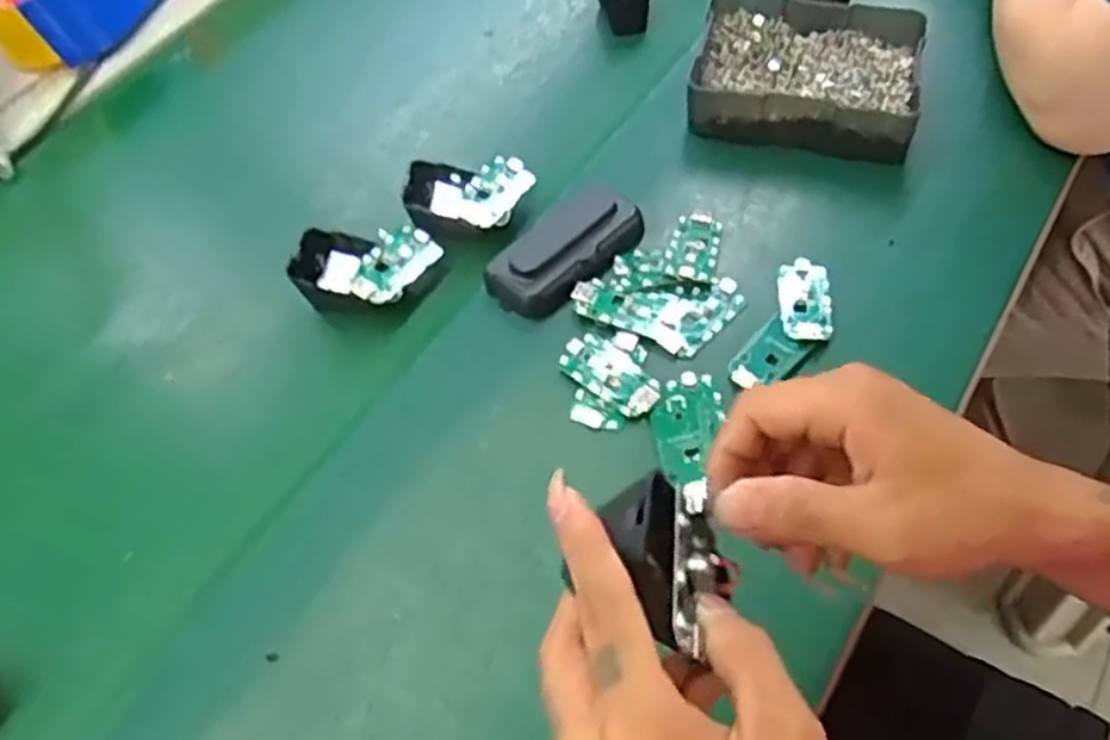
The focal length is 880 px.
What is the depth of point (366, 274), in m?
0.551
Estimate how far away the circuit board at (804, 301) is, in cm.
55.0
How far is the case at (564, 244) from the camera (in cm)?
56.3
